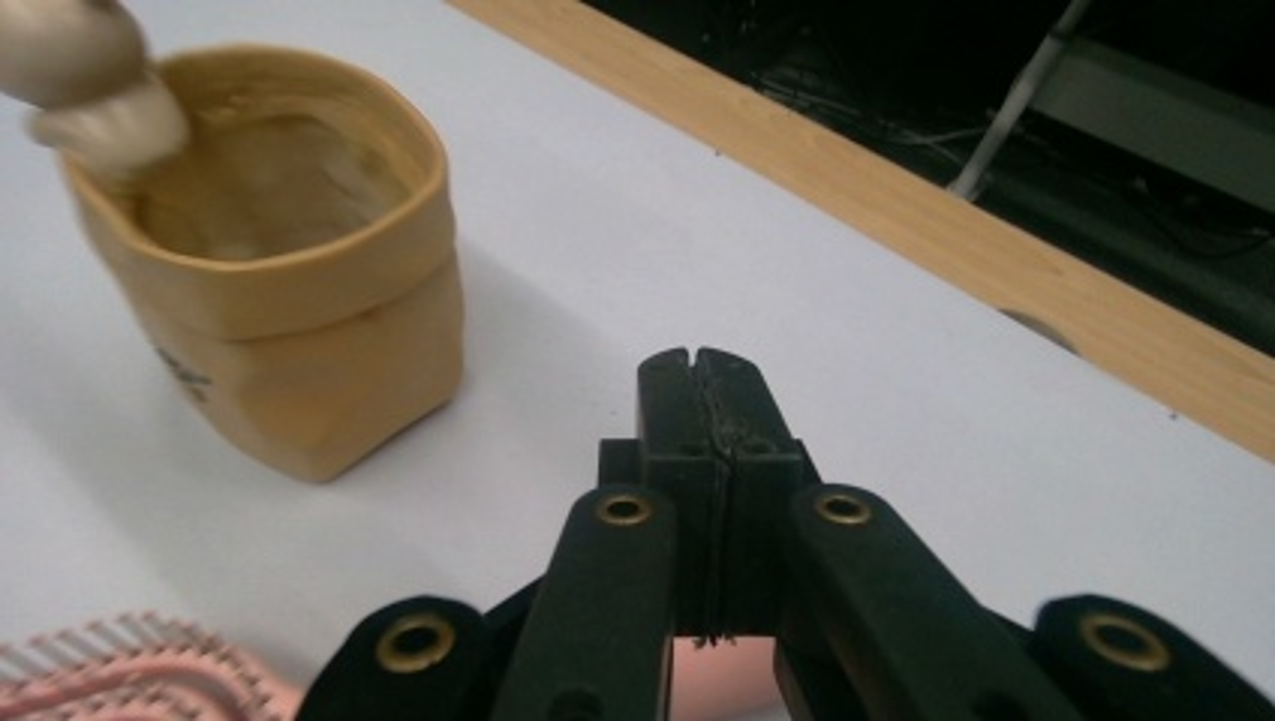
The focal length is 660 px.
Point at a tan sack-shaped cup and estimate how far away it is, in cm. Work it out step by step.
Location: (308, 340)
Edge pixels: (152, 334), (436, 142)
Apparent span = sqrt((436 - 152)^2 + (334 - 142)^2) = 343 px
Physical span ≈ 7.0 cm
Depth = focal length * physical span / apparent span = 660 * 7.0 / 343 = 13.5 cm
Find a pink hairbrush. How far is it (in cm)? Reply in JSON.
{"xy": [133, 668], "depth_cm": 13.4}
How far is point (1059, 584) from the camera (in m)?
0.180
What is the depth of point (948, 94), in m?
1.651
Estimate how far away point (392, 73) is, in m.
0.299
